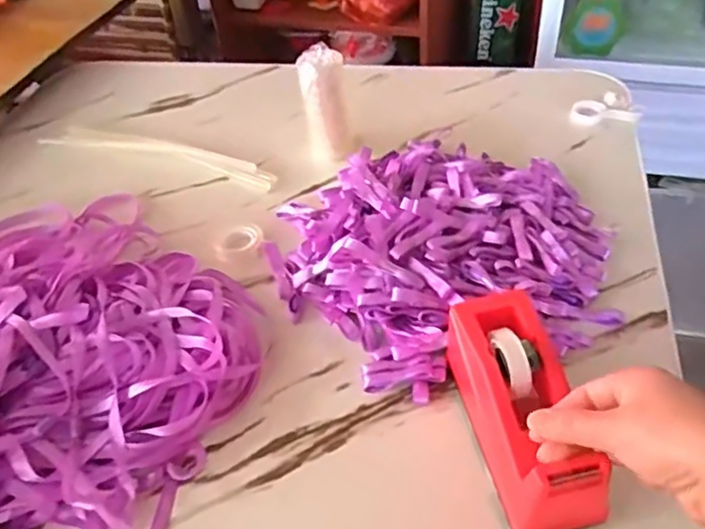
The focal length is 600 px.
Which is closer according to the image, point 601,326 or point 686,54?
point 601,326

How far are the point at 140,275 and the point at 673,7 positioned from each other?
1.62 meters

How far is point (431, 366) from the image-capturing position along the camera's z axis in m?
0.46

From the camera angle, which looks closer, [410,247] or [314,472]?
[314,472]

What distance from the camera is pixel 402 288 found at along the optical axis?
0.48m

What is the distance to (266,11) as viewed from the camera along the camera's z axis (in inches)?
70.23

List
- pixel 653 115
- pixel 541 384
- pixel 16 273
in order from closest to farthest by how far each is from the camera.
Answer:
pixel 541 384, pixel 16 273, pixel 653 115

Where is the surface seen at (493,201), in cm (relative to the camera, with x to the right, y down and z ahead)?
(12.6, -5.6, 53.4)

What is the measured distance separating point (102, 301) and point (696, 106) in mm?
1538

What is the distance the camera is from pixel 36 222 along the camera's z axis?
62.5cm

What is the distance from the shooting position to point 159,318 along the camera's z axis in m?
0.49

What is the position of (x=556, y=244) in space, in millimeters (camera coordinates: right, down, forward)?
(175, -17, 511)

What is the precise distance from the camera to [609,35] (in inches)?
58.05

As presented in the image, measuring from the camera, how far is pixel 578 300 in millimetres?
493

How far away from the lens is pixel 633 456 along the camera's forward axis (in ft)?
0.94

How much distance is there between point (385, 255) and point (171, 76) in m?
0.56

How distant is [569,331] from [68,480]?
0.38 metres

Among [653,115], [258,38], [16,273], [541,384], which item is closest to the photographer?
[541,384]

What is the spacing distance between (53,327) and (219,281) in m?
0.14

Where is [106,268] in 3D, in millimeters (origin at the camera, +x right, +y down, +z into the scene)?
(-224, 5, 551)

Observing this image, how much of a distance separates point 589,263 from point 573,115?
0.841ft

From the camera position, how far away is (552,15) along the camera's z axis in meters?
1.50
